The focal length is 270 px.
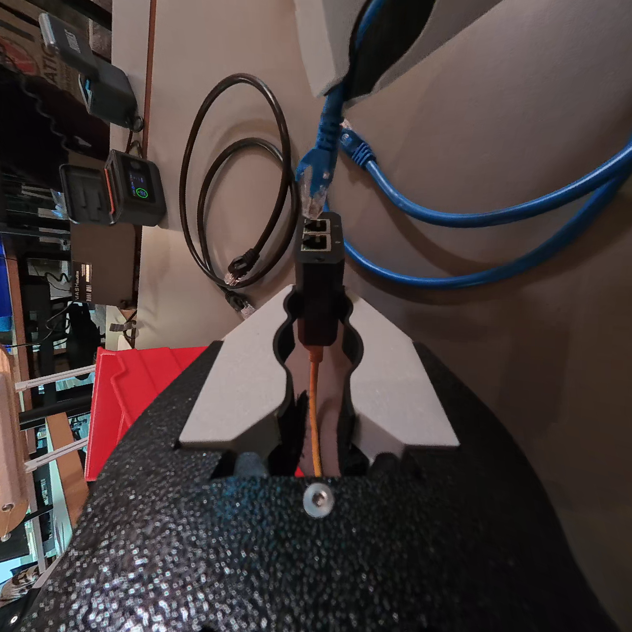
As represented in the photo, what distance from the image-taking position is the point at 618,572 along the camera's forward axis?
108 mm

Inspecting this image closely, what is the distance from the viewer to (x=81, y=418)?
249.5cm

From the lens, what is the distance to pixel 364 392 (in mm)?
76

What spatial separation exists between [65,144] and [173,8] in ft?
4.39

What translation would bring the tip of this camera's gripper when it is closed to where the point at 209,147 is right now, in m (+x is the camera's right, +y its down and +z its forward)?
(-0.109, -0.157, 0.119)

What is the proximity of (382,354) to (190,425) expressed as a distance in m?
0.06

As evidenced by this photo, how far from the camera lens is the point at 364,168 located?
159mm

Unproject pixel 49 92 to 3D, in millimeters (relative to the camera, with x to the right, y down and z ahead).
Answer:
(-1277, -1072, 1269)

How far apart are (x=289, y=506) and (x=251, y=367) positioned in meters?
0.04

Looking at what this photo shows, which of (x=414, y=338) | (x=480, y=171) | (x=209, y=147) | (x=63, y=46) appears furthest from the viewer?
(x=63, y=46)

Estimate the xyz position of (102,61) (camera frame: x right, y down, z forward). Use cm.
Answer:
(-29.2, -34.9, 36.3)

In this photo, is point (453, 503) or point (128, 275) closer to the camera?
point (453, 503)

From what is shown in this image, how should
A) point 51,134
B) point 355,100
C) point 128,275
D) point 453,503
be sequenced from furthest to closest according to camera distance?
point 51,134, point 128,275, point 355,100, point 453,503

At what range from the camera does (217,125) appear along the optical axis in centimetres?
25.9

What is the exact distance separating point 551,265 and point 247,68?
0.882ft

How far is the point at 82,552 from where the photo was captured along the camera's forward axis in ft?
0.15

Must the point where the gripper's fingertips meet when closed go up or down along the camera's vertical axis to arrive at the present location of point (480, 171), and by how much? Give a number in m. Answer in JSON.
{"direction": "up", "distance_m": 0.054}

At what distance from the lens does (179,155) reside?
313 mm

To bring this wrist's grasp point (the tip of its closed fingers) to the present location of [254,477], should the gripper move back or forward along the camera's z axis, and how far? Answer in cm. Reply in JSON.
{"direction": "back", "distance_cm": 9.8}

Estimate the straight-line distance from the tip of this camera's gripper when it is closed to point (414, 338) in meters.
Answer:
0.06

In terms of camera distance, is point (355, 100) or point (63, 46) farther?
point (63, 46)

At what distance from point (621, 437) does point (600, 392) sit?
0.71 inches

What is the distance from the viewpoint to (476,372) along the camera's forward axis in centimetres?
13.5

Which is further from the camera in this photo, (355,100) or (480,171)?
(480,171)

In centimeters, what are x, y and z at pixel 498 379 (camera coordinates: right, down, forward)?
(8.9, 3.1, 12.9)

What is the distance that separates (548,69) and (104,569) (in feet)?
0.66

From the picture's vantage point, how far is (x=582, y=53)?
10.2cm
